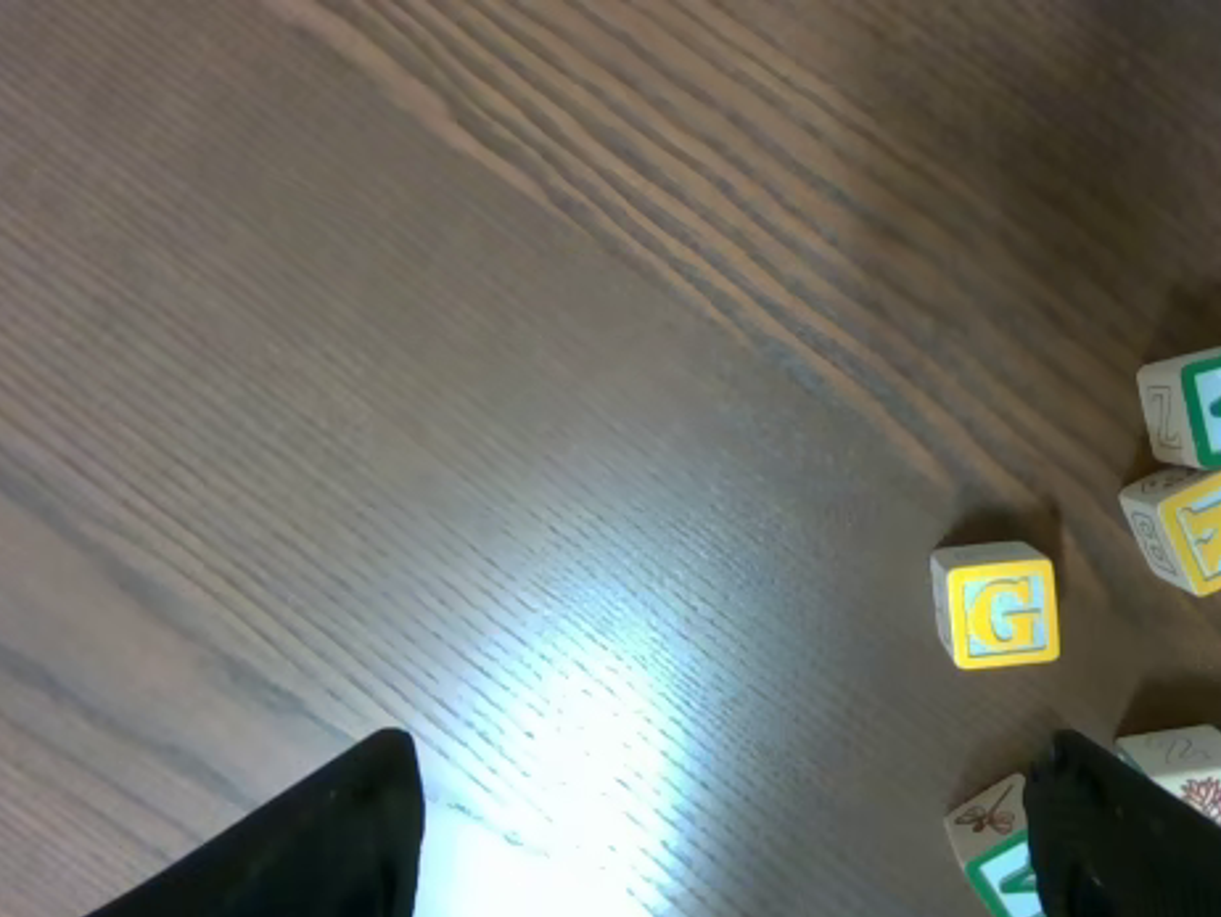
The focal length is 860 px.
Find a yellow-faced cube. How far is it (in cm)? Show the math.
Pixel: (995, 585)
Opposite edges: (935, 611), (1056, 599)
Apparent size = sqrt((1056 - 935)^2 + (611 - 599)^2) = 122 px
Actual size ≈ 3.4 cm
Depth = focal length * actual size / apparent size = 860 * 3.4 / 122 = 24.0 cm
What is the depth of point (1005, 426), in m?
0.270
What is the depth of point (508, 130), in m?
0.273
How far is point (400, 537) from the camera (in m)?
0.290
